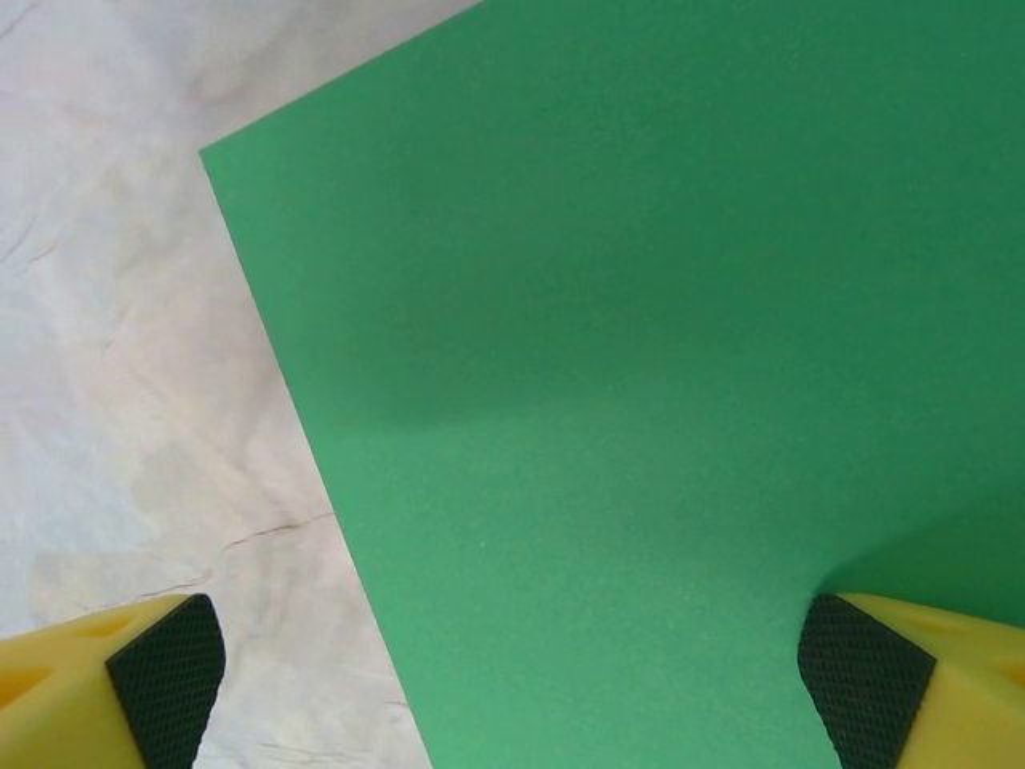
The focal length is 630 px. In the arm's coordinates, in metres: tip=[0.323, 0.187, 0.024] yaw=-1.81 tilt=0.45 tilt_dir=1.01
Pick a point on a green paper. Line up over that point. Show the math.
Green paper: at (638, 295)
Spot straight below the gripper: (552, 567)
Gap right in the image ≈ 0.012 m
Gap up in the image ≈ 0.046 m
Image right, in the arm's axes = (cos(yaw), sin(yaw)) = (cos(-1.81), sin(-1.81)) = (-0.237, -0.972)
Image up, in the arm's axes = (-sin(yaw), cos(yaw)) = (0.972, -0.237)
Move = gap right × image right + gap up × image up = 0.012 × (-0.237, -0.972) + 0.046 × (0.972, -0.237) = (0.042, -0.023) m
Target = tip + move = (0.323, 0.187) + (0.042, -0.023) = (0.365, 0.164) m
Distance to move = √(0.042² + (-0.023)²) = 0.048 m
Already lined up (within 0.02 m)? 0.048 ≥ 0.02, so no
